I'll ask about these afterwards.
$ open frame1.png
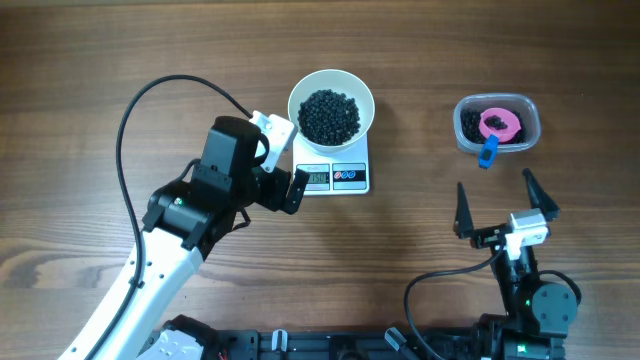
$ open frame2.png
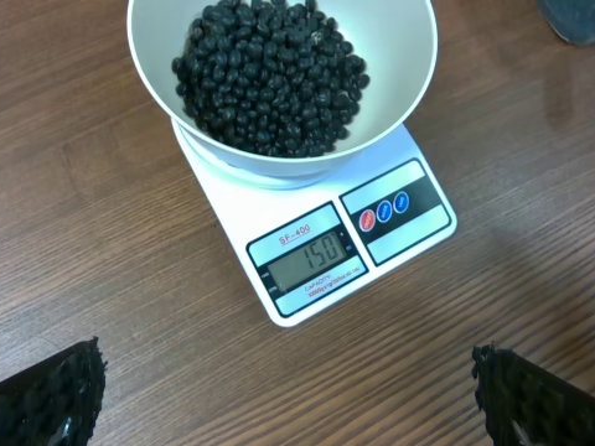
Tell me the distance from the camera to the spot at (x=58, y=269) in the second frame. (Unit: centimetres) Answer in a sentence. Along the camera's viewing axis, the spot at (x=58, y=269) in the second frame is 27.3 cm out.
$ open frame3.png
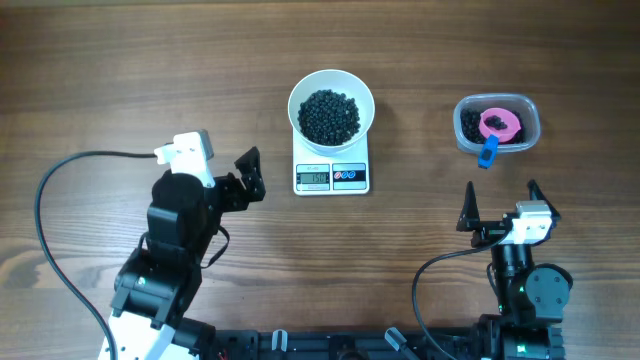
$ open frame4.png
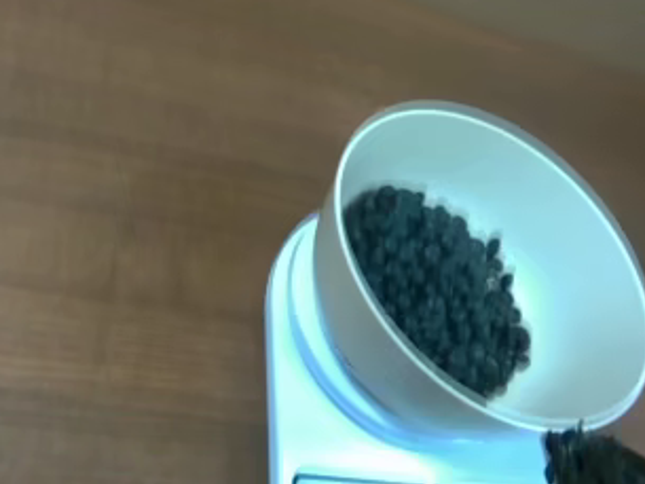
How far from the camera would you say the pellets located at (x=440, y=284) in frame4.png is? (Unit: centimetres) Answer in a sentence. From where the picture was taken, the pellets located at (x=440, y=284) in frame4.png is about 34.3 cm away.
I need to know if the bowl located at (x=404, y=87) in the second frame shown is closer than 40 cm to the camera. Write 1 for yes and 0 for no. 1
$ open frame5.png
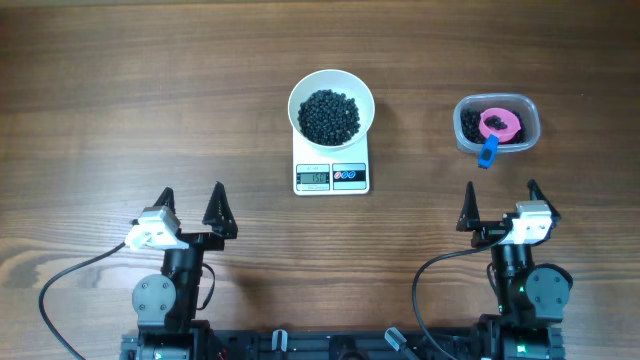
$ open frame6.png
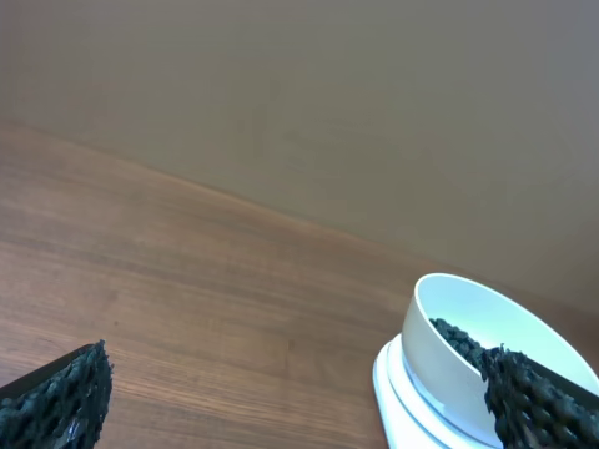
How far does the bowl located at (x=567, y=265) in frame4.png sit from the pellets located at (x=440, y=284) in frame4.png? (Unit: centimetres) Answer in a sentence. The real-world distance between the pellets located at (x=440, y=284) in frame4.png and the bowl located at (x=567, y=265) in frame4.png is approximately 8.3 cm.
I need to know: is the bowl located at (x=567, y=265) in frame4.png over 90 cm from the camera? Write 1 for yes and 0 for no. 0
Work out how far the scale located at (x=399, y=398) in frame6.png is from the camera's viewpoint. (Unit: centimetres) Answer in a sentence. Looking through the camera, the scale located at (x=399, y=398) in frame6.png is about 33.4 cm away.
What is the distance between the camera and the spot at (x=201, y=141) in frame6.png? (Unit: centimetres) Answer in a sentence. Relative to the camera, the spot at (x=201, y=141) in frame6.png sits at a depth of 59.4 cm.
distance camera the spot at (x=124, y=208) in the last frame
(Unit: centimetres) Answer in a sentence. Seen from the camera, the spot at (x=124, y=208) in the last frame lies at a depth of 48.5 cm.
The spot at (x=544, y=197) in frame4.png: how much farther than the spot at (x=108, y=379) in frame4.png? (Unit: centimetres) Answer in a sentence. The range offset of the spot at (x=544, y=197) in frame4.png beyond the spot at (x=108, y=379) in frame4.png is 6.7 cm.
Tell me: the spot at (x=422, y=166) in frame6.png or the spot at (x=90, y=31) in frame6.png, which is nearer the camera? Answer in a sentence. Comparing the spot at (x=422, y=166) in frame6.png with the spot at (x=90, y=31) in frame6.png, the nearer to the camera is the spot at (x=90, y=31) in frame6.png.
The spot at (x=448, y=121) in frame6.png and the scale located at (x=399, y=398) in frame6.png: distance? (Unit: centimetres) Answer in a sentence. The spot at (x=448, y=121) in frame6.png and the scale located at (x=399, y=398) in frame6.png sit about 41.3 cm from each other.
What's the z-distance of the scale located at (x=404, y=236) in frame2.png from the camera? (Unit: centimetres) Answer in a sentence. The distance between the lens and the scale located at (x=404, y=236) in frame2.png is 28.3 cm.
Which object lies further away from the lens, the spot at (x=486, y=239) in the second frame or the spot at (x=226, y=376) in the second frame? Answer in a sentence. Of the two, the spot at (x=486, y=239) in the second frame and the spot at (x=226, y=376) in the second frame, the farther is the spot at (x=486, y=239) in the second frame.
